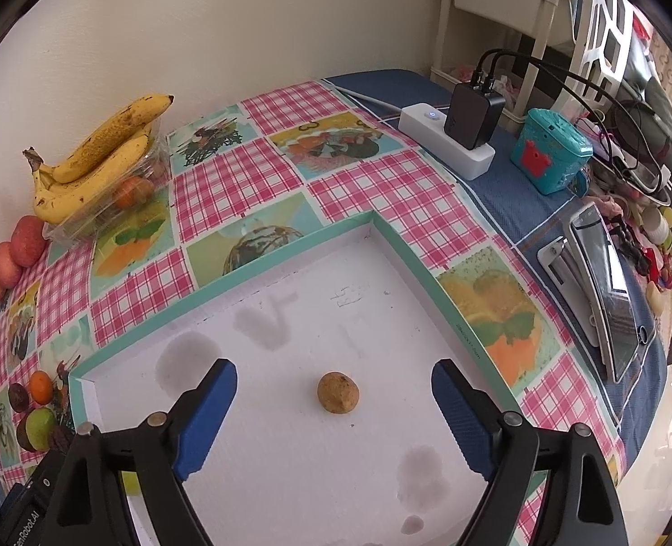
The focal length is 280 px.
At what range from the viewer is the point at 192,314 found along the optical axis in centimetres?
17.2

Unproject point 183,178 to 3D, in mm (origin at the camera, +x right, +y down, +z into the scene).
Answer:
(-168, -107, 262)

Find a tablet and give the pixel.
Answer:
(604, 289)

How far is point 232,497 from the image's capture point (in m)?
0.122

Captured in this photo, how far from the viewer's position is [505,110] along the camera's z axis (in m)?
0.328

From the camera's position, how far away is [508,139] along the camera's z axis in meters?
0.297

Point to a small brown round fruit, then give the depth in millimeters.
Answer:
(338, 393), 140 millimeters

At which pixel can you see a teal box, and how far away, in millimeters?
(552, 156), 208 millimeters

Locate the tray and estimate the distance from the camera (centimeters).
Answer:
(289, 267), 19.1 centimeters

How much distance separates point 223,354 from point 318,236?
0.102 meters

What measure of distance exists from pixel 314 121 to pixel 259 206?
0.153 m

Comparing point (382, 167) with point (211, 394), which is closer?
point (211, 394)

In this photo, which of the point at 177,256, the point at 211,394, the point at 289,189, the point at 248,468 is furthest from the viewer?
the point at 289,189

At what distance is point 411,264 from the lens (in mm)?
178

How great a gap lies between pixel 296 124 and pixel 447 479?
0.372 metres

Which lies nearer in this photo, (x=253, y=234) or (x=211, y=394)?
(x=211, y=394)

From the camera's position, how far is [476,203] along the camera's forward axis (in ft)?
0.748

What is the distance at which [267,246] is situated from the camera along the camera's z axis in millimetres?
208

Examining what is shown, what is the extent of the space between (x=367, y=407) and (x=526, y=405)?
0.119 metres

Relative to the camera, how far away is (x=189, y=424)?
65 mm

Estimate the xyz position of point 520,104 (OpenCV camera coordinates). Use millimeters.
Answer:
(292, -273, 305)

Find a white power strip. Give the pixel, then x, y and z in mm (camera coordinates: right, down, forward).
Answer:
[446,143], at (112, -133, 243)
